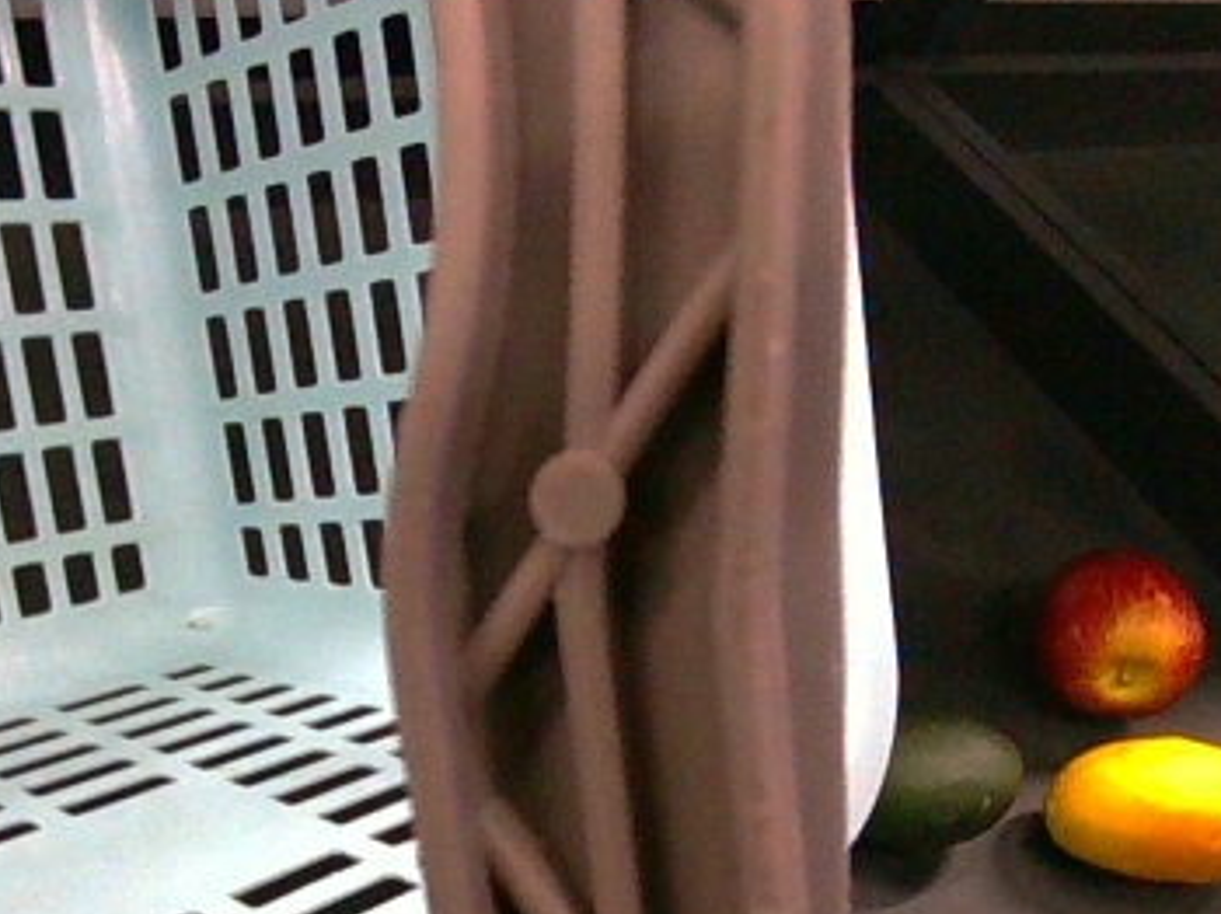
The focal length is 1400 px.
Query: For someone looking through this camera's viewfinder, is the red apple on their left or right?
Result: Right.
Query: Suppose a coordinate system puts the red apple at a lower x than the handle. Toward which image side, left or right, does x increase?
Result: Left.
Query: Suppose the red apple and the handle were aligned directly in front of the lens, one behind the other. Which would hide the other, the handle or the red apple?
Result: The handle.
